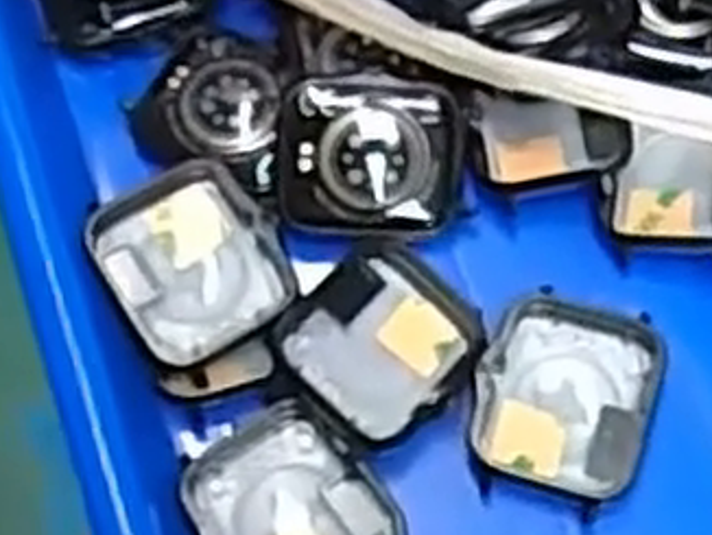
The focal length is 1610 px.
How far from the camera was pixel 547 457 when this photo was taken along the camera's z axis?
0.358m

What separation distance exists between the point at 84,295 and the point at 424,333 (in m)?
0.077

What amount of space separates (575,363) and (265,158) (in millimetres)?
86

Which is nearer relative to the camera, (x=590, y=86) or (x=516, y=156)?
(x=590, y=86)

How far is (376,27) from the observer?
355mm

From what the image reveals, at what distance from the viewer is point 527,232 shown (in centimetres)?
37.8

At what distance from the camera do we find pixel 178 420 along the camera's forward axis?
357 mm

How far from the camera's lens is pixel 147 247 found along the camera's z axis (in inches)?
14.32

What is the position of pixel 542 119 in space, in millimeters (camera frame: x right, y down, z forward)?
(44, -35, 381)

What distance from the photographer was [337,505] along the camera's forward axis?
0.352m

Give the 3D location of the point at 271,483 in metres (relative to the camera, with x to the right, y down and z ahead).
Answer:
(-0.018, 0.047, 0.354)

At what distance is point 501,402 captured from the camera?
0.361 metres

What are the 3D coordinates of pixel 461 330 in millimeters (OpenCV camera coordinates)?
(24, 14, 368)

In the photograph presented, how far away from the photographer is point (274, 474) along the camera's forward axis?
0.355m

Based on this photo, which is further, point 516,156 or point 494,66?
point 516,156

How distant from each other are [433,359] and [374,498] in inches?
1.40

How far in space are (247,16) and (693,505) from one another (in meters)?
0.160

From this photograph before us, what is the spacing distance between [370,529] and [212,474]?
0.036m

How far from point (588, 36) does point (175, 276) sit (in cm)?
11.1

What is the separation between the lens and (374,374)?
36.2 centimetres
